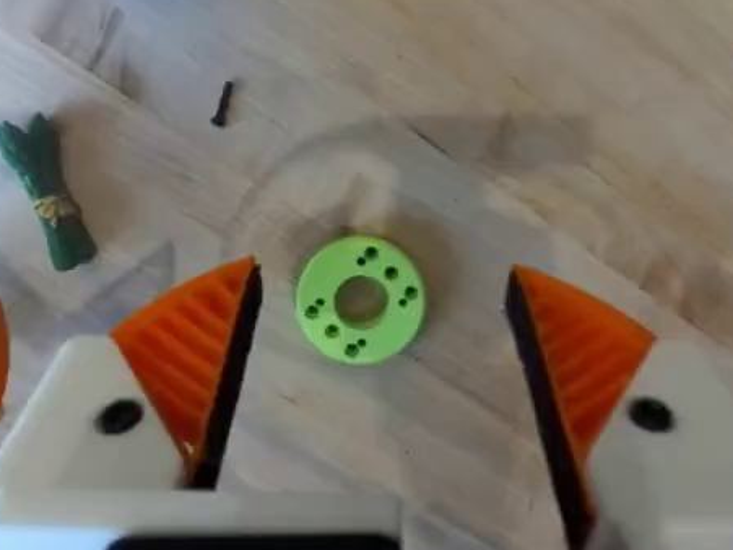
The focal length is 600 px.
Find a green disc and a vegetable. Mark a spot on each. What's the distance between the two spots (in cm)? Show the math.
Green disc: at (361, 296), depth ≈ 41.8 cm
Vegetable: at (46, 192), depth ≈ 38.7 cm
Difference across the image ≈ 21.6 cm
Depth difference = 41.8 - 38.7 = 3.1 cm
Total distance = √(difference across the image² + depth difference²) = √(21.6² + 3.1²) = 21.8 cm
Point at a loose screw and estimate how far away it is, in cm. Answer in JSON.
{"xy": [223, 101], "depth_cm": 39.7}
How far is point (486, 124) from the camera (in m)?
0.405
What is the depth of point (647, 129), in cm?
40.8
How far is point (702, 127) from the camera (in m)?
0.409
